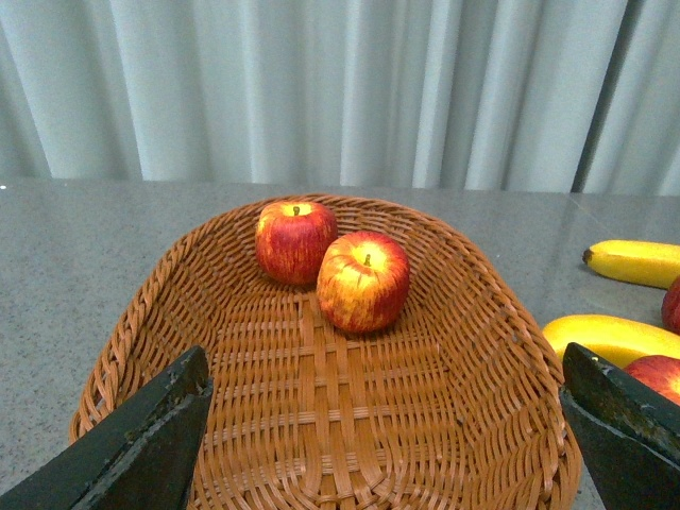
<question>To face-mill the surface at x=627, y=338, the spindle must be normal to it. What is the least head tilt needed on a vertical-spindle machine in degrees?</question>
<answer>16</answer>
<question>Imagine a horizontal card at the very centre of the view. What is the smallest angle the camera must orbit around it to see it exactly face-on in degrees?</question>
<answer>62</answer>
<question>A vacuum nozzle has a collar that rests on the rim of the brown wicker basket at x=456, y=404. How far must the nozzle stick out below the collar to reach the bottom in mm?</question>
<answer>54</answer>
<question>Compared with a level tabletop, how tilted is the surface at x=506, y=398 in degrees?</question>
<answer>60</answer>
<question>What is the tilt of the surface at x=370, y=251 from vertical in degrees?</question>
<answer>65</answer>
